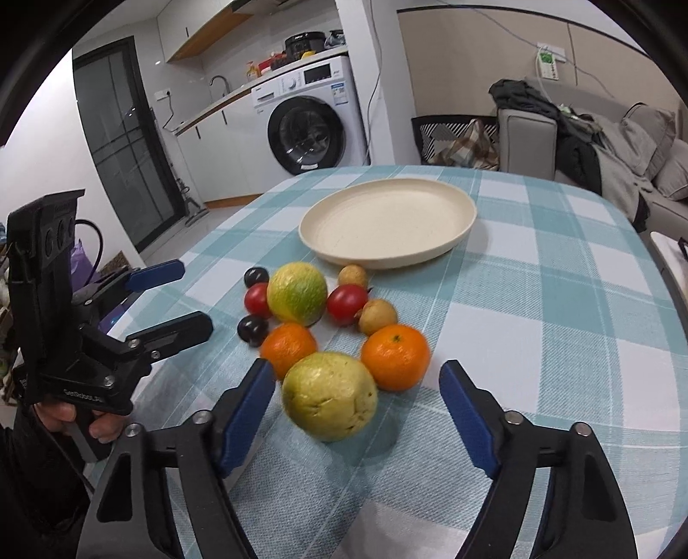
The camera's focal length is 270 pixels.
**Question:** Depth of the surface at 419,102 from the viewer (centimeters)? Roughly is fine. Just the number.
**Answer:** 122

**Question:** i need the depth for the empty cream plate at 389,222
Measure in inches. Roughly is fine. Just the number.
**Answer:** 12

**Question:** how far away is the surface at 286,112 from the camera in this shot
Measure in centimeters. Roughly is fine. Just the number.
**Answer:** 101

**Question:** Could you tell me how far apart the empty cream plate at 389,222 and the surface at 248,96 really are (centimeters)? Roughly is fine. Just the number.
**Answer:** 145

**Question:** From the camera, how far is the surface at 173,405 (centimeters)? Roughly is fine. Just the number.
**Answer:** 17

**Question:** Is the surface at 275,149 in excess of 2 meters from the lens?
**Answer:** no

